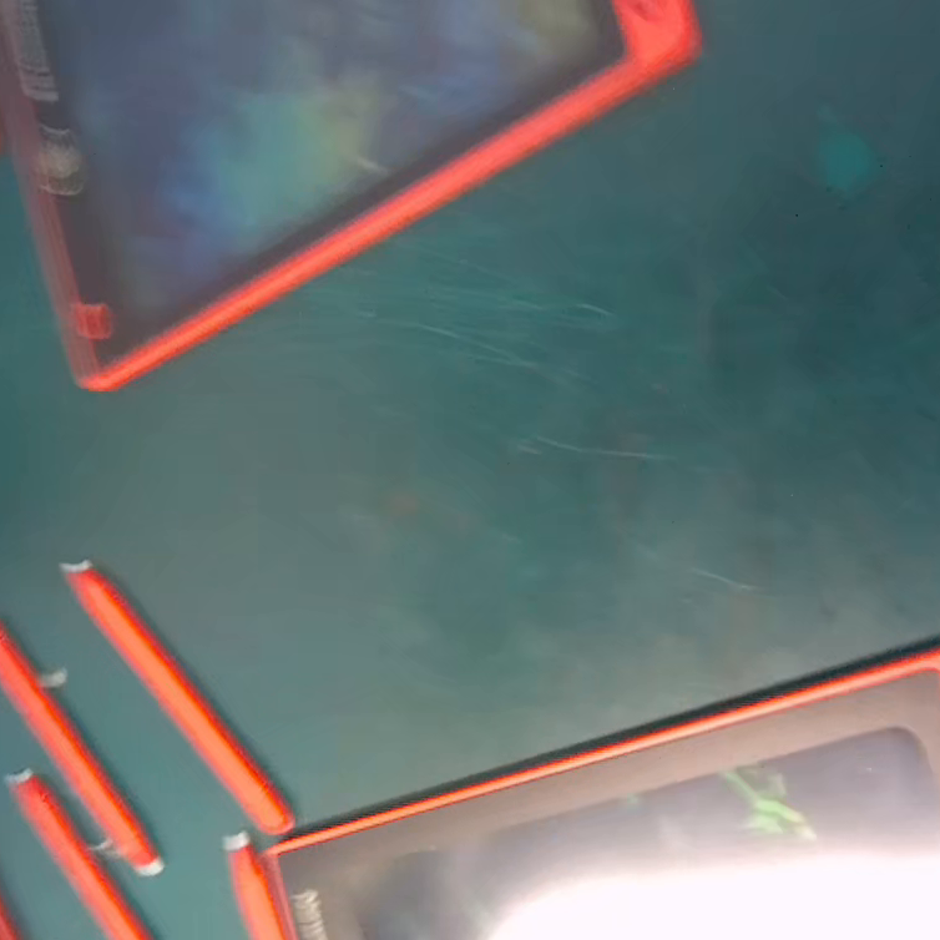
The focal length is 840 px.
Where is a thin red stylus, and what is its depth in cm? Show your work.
Pixel: (107, 606)
Edges: (74, 564), (285, 831)
Size in pixels = sqrt((285 - 74)**2 + (831 - 564)**2) = 340 px
True size ~ 11.7 cm
Distance = focal length * true size / size in pixels = 840 * 11.7 / 340 = 28.9 cm
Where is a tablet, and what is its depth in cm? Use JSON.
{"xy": [307, 25], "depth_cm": 24.3}
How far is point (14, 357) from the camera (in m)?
0.300
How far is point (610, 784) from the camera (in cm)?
21.8
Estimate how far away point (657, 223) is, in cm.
20.6
